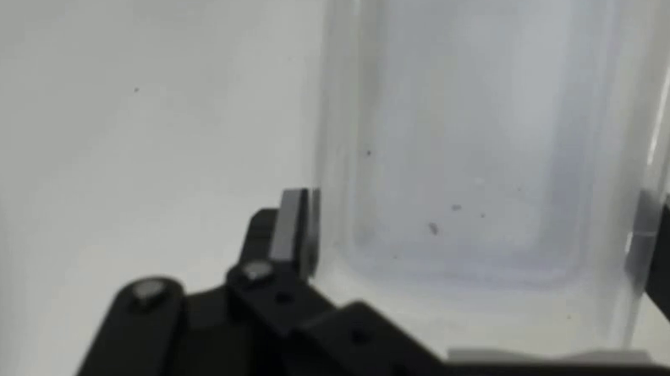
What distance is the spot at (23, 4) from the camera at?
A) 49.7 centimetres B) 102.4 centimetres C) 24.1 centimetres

C

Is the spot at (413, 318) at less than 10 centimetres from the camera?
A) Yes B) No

B

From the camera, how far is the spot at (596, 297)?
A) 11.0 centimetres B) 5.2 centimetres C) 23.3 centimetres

C

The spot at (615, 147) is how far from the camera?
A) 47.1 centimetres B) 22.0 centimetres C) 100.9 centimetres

B

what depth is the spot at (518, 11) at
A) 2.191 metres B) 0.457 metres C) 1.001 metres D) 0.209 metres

D

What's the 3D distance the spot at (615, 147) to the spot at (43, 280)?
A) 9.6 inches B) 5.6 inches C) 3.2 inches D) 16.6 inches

A

